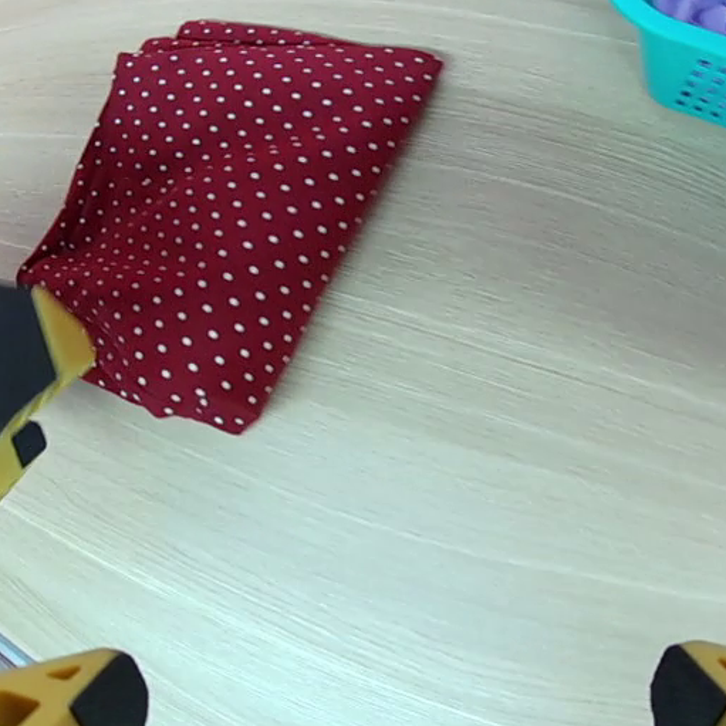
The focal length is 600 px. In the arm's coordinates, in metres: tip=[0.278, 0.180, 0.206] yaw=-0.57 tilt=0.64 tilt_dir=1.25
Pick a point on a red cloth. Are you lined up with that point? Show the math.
Red cloth: pixel (243, 148)
Where the gripper would land if lowered straight down: (467, 554)
Error right in the image ~ -0.118 m
Error up in the image ~ 0.223 m
Image right, in the arm's axes = (cos(yaw), sin(yaw)) = (cos(-0.57), sin(-0.57)) = (0.842, -0.540)
Image up, in the arm's axes = (-sin(yaw), cos(yaw)) = (0.540, 0.842)
Move = error right * image right + error up * image up = -0.118 * (0.842, -0.540) + 0.223 * (0.540, 0.842) = (0.021, 0.251) m
New position = tip + move = (0.278, 0.180) + (0.021, 0.251) = (0.299, 0.431) m
Distance to move = sqrt(0.021**2 + 0.251**2) = 0.252 m
Lined up (within 0.02 m)? 0.252 >= 0.02, so no
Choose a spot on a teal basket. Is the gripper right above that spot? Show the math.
Teal basket: pixel (701, 73)
Where the gripper would land if lowered straight down: (467, 554)
Error right in the image ~ 0.129 m
Error up in the image ~ 0.222 m
Image right, in the arm's axes = (cos(yaw), sin(yaw)) = (cos(-0.57), sin(-0.57)) = (0.842, -0.540)
Image up, in the arm's axes = (-sin(yaw), cos(yaw)) = (0.540, 0.842)
Move = error right * image right + error up * image up = 0.129 * (0.842, -0.540) + 0.222 * (0.540, 0.842) = (0.228, 0.117) m
New position = tip + move = (0.278, 0.180) + (0.228, 0.117) = (0.506, 0.297) m
Distance to move = sqrt(0.228**2 + 0.117**2) = 0.256 m
Lined up (within 0.02 m)? 0.256 >= 0.02, so no
